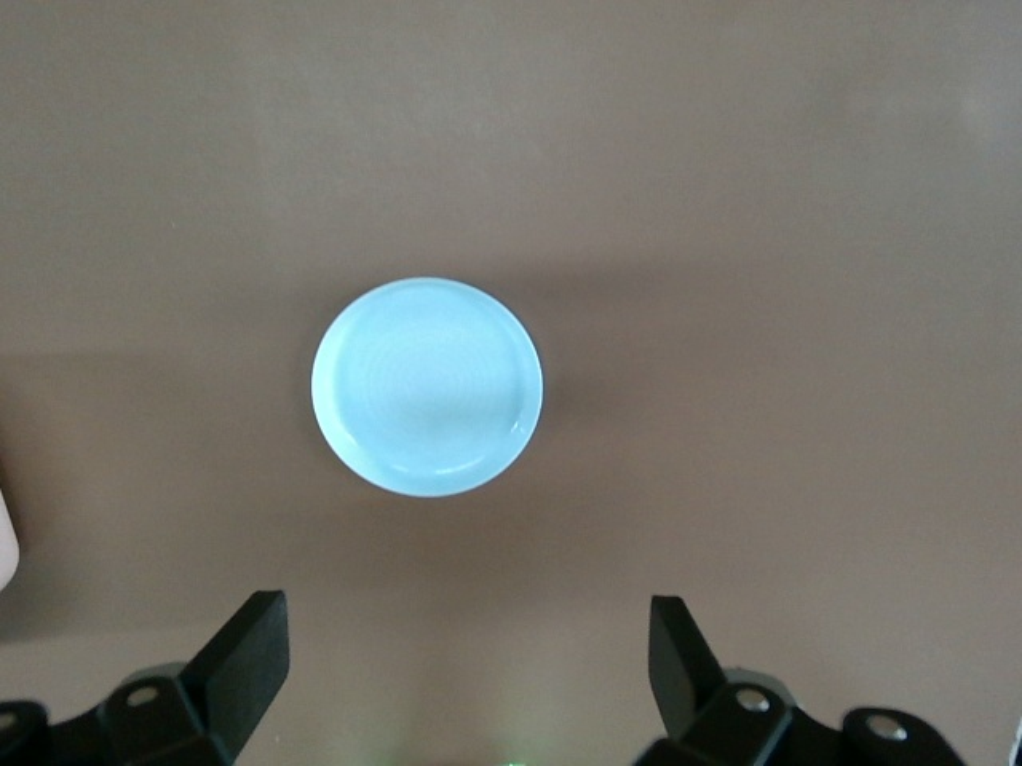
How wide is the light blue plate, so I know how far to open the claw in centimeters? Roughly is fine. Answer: 19 cm.
